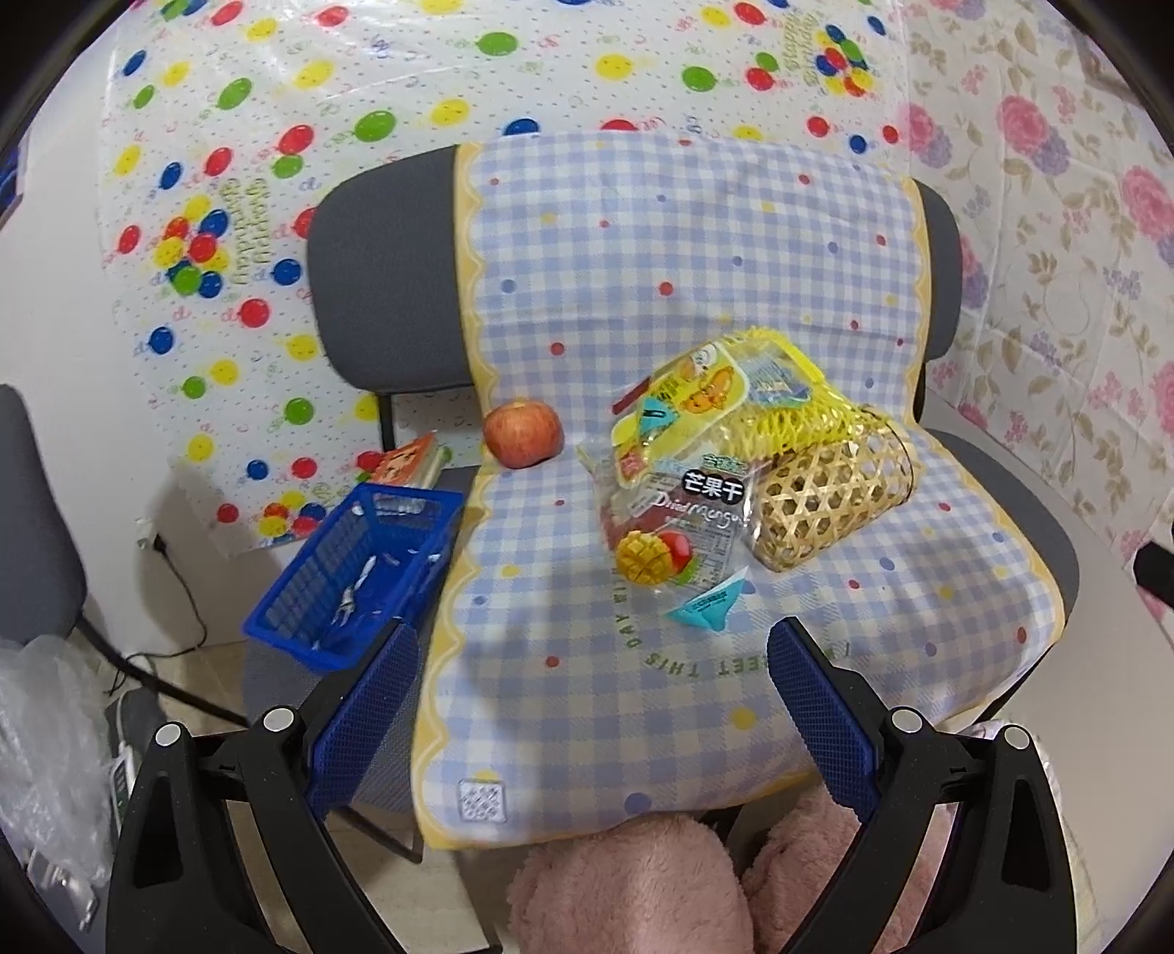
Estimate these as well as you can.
(1) To slide the blue basket located at [409, 528] toward the centre of the photo, which side of it should you push on, left or right?
Solution: Left
(2) Sorting detections by x descending, would the bamboo basket located at [817, 494] come after or before an object sitting exactly at the image centre?
Solution: Before
(3) With x increasing rightward, is the step dx from the image centre to the bamboo basket located at [817, 494] positive?
Solution: Yes
